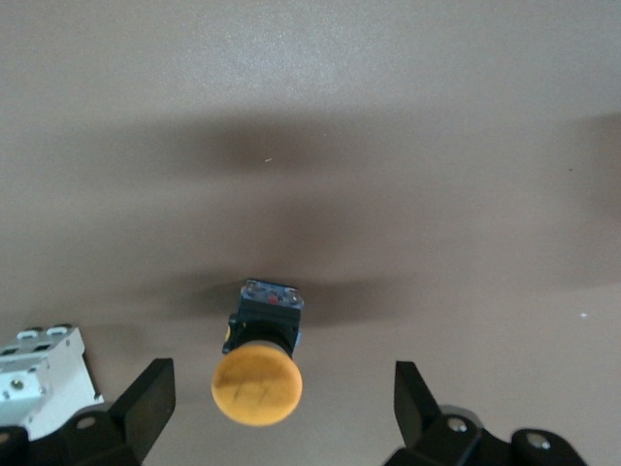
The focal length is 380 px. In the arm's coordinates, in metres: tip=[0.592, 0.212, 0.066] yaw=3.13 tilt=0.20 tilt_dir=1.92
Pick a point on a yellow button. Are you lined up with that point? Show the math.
Yellow button: pixel (257, 384)
Spot straight below the gripper: (288, 371)
Offset right in the image ≈ -0.013 m
Offset up in the image ≈ 0.000 m
Image right, in the arm's axes = (cos(yaw), sin(yaw)) = (cos(3.13), sin(3.13)) = (-1.000, 0.012)
Image up, in the arm's axes = (-sin(yaw), cos(yaw)) = (-0.012, -1.000)
Move = offset right * image right + offset up * image up = -0.013 * (-1.000, 0.012) + 0.000 * (-0.012, -1.000) = (0.013, 0.000) m
New position = tip + move = (0.592, 0.212) + (0.013, 0.000) = (0.605, 0.212) m
Length of the move = sqrt(0.013^2 + 0.000^2) = 0.013 m
Lined up (within 0.02 m)? 0.013 < 0.02, so yes
